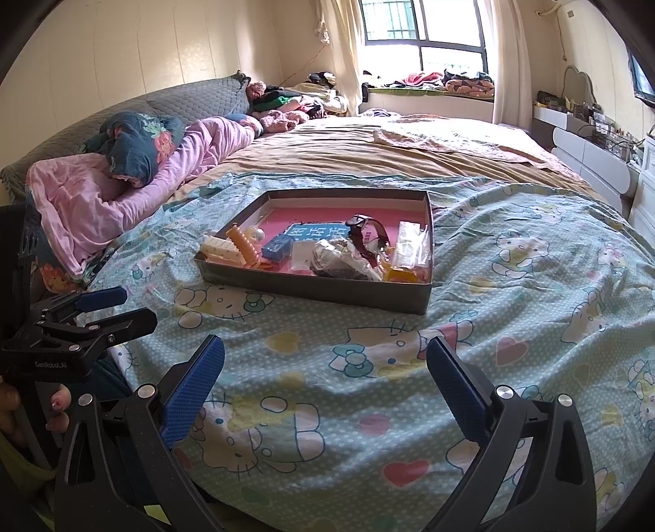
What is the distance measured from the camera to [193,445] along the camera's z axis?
0.173 meters

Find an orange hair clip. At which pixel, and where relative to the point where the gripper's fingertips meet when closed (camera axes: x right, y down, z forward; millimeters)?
(242, 246), offset (-104, -65, 174)

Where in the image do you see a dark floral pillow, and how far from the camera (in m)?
(135, 156), 0.504 m

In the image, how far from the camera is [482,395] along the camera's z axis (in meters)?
0.064

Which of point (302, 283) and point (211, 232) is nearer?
point (302, 283)

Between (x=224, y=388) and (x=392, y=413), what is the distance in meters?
0.146

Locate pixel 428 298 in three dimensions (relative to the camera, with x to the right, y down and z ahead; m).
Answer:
(0.102, 0.028, 0.231)

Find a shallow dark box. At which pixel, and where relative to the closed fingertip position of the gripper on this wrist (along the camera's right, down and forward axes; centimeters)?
(311,291), offset (-1.5, -1.3, 14.1)

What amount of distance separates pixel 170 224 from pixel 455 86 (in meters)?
2.926

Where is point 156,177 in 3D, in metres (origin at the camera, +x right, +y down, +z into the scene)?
(-0.563, -0.306, 0.660)

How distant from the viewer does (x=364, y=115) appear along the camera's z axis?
2.199 meters

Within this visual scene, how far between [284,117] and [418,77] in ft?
6.480

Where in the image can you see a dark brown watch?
[362,231]

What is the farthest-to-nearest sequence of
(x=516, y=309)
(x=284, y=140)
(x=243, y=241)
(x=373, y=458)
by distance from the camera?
(x=284, y=140) > (x=243, y=241) > (x=516, y=309) > (x=373, y=458)

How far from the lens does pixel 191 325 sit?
10.33 inches

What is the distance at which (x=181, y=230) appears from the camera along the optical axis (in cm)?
50.2

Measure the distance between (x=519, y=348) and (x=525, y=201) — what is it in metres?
0.385

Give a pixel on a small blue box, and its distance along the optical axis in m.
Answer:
(277, 248), 0.328 m

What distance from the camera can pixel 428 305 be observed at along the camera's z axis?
23.9 centimetres

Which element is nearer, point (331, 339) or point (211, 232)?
point (331, 339)

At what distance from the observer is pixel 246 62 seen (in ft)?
6.229

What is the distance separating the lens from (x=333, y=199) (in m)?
0.441
